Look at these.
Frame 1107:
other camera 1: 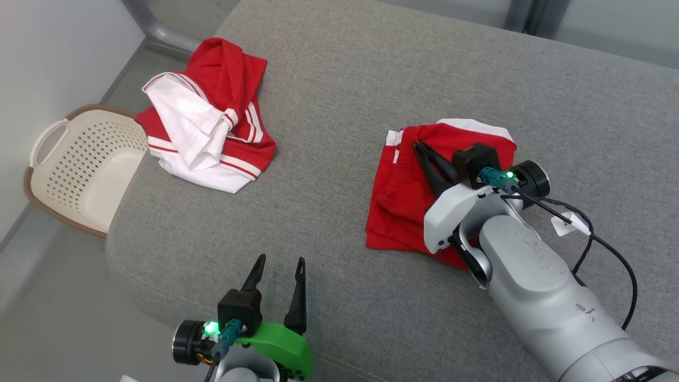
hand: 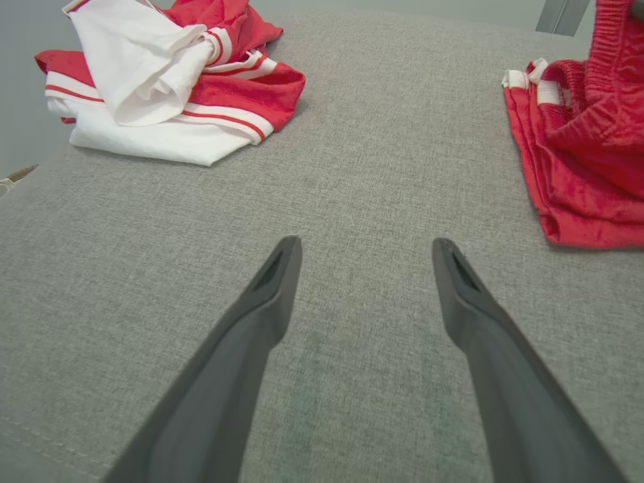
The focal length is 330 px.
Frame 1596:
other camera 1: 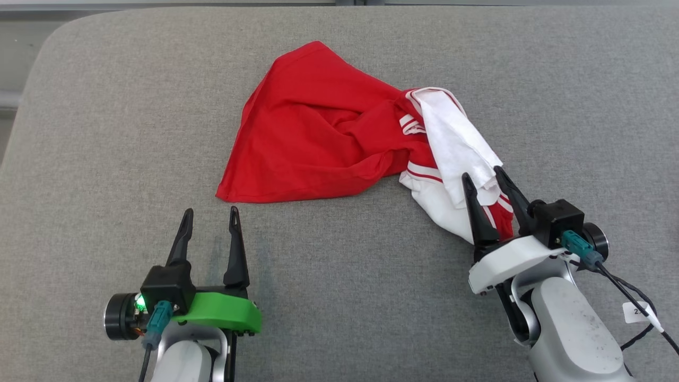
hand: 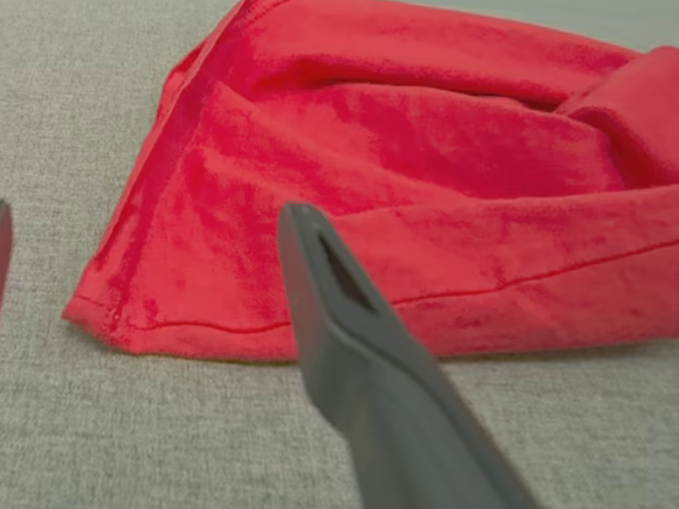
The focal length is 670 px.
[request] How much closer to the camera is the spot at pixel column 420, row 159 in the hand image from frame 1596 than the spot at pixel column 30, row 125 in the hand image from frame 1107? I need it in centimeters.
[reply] 31.1 cm
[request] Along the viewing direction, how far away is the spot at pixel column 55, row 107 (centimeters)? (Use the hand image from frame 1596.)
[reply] About 24.6 cm
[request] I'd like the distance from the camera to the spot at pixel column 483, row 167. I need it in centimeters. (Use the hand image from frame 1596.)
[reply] About 24.6 cm
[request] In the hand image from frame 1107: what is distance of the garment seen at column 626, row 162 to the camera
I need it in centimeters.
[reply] About 13.8 cm
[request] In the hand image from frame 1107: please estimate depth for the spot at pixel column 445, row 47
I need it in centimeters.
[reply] About 28.0 cm
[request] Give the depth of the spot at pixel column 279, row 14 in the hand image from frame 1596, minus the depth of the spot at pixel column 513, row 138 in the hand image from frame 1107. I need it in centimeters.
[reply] 8.7 cm
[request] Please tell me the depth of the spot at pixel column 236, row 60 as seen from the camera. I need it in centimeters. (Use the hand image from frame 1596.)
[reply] About 26.4 cm
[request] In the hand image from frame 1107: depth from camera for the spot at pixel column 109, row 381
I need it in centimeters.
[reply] About 14.5 cm
